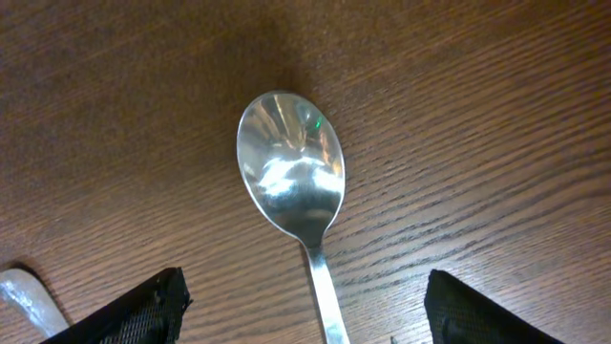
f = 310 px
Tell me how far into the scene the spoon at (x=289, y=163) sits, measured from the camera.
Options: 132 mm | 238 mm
132 mm
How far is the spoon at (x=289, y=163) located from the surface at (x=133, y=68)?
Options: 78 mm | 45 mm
78 mm
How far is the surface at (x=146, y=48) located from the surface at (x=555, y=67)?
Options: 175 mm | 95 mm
175 mm
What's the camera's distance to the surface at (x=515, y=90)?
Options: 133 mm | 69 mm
133 mm
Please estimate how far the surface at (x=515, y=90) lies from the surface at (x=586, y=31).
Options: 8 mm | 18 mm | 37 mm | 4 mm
37 mm
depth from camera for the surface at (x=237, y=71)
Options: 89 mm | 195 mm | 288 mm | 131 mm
131 mm
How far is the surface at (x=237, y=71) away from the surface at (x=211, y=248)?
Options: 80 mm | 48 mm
80 mm
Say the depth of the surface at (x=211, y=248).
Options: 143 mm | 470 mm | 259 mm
143 mm
